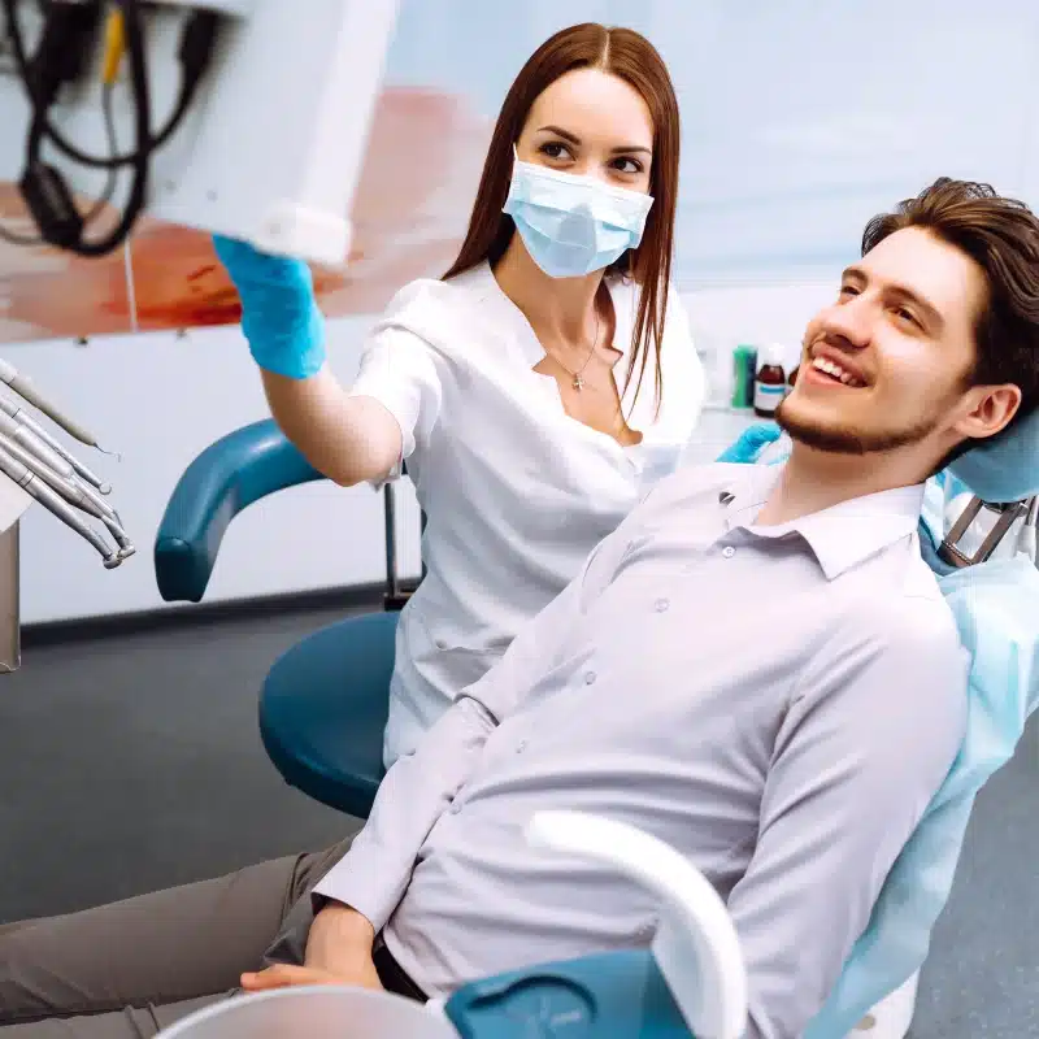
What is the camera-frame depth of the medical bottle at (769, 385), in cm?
240.8
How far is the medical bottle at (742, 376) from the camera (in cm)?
256.4
